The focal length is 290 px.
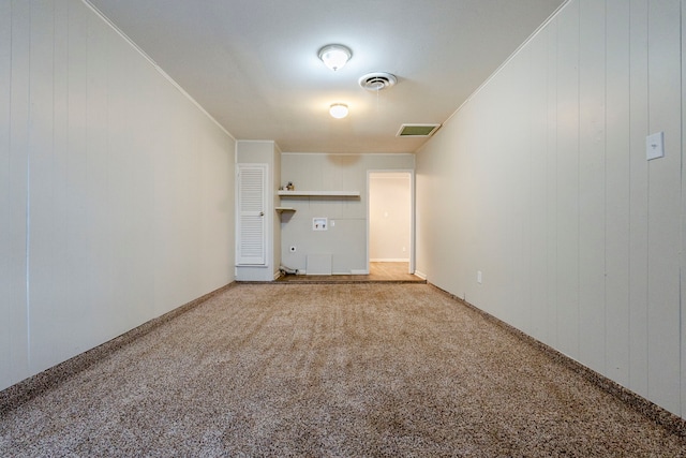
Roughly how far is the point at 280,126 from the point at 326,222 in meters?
2.11

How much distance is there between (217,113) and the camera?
3.66m

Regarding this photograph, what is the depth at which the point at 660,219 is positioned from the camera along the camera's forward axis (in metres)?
1.28

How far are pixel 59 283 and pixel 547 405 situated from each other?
2658 mm

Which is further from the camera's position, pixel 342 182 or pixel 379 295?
pixel 342 182

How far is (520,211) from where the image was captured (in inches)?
91.3

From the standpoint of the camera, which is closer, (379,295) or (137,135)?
(137,135)

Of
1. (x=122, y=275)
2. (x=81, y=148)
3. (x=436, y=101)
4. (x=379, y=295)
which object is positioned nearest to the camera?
(x=81, y=148)

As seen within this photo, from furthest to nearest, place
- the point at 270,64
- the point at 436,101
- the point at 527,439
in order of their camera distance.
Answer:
the point at 436,101, the point at 270,64, the point at 527,439

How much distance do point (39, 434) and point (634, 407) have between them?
2.62 metres

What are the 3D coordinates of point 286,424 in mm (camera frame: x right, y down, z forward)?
(-243, 841, 1258)

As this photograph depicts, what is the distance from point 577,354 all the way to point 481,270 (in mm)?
1275

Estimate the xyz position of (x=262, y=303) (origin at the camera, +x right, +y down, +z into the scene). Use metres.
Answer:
(-0.96, 0.88, 3.47)

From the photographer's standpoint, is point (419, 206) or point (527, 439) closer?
point (527, 439)

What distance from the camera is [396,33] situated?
2.17m

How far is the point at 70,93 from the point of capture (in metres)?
1.73

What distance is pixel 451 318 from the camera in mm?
2865

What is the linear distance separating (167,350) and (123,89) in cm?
195

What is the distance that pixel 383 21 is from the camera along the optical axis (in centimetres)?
205

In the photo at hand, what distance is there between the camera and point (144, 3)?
1.88m

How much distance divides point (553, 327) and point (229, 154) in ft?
14.6

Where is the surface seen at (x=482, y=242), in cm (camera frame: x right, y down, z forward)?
(141, 14, 295)

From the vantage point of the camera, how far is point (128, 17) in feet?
6.57
